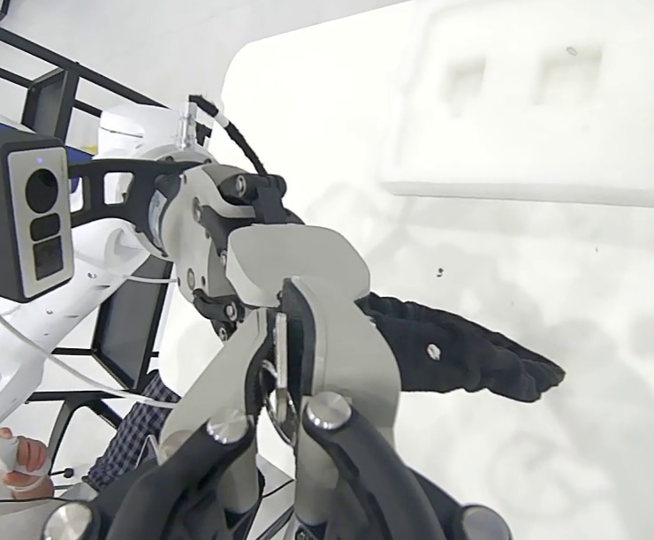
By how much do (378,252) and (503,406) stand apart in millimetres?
212

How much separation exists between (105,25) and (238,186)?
3.145 metres

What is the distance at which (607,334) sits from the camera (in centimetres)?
35.3

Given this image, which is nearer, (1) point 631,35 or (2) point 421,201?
(1) point 631,35

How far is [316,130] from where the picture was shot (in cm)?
58.8

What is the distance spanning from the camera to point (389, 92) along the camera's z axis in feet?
1.706

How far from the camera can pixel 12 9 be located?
4432 millimetres

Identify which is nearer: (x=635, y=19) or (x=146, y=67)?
(x=635, y=19)

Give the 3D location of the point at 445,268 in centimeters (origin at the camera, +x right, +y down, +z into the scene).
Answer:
(11.8, -0.1, 44.8)

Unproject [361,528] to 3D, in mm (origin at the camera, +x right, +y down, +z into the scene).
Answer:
(6, 46, 72)

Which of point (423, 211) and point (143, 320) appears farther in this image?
point (143, 320)

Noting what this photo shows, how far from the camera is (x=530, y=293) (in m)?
0.394

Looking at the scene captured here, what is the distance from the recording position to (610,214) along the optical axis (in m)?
0.369

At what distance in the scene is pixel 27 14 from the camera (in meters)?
3.960

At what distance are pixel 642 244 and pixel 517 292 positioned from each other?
0.336 ft

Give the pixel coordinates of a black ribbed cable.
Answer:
(475, 365)

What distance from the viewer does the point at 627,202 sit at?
13.63 inches

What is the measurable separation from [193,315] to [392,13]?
51.5cm
